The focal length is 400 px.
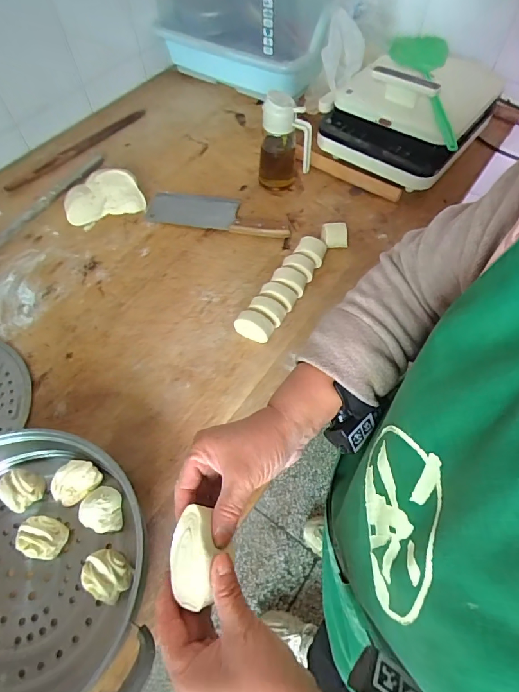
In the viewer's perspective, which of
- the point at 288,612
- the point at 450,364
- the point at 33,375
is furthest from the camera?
the point at 288,612

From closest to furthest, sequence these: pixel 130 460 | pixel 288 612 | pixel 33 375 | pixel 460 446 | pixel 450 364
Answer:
1. pixel 460 446
2. pixel 450 364
3. pixel 130 460
4. pixel 33 375
5. pixel 288 612

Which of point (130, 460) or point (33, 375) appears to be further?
point (33, 375)

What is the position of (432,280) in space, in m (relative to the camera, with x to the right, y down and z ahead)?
(0.141, -0.053, 0.326)

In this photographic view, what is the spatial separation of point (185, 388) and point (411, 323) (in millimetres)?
385

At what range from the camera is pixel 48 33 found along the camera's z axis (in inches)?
45.26

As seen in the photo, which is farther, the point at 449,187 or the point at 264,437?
the point at 449,187

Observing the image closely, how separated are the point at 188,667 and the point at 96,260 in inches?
27.90

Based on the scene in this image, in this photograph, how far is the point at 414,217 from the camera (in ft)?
2.718

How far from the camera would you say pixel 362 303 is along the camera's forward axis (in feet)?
1.204

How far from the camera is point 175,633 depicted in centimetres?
27.3

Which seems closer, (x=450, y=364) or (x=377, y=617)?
(x=450, y=364)

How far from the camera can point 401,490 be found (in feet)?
0.835

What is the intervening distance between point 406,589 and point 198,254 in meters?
0.684

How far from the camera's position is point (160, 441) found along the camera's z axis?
58.8 cm

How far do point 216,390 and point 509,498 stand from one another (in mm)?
488

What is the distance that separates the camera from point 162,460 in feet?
1.851

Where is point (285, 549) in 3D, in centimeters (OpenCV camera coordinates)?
(7.9, 62.3, 122.1)

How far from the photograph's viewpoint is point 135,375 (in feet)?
2.143

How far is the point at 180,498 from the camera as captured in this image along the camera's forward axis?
32.7 centimetres

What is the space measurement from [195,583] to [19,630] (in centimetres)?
33.8

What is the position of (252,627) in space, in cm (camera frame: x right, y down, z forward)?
(-0.4, 18.3, 26.0)

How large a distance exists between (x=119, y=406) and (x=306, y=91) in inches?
35.64
